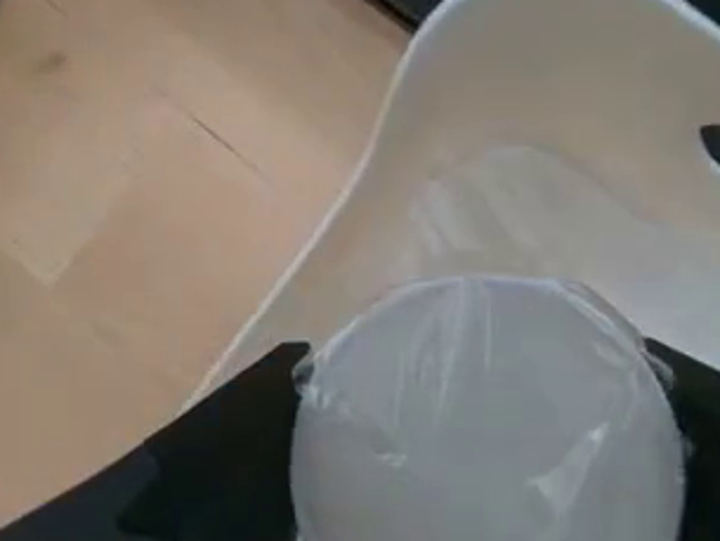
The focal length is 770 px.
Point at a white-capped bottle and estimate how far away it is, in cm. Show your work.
Location: (489, 461)
Edge pixels: (291, 472), (683, 472)
Apparent size = 683 - 291 = 392 px
True size ≈ 4.3 cm
Distance = focal length × true size / apparent size = 770 × 4.3 / 392 = 8.4 cm
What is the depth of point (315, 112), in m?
0.177
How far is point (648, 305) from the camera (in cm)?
16.0
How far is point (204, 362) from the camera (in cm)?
17.6
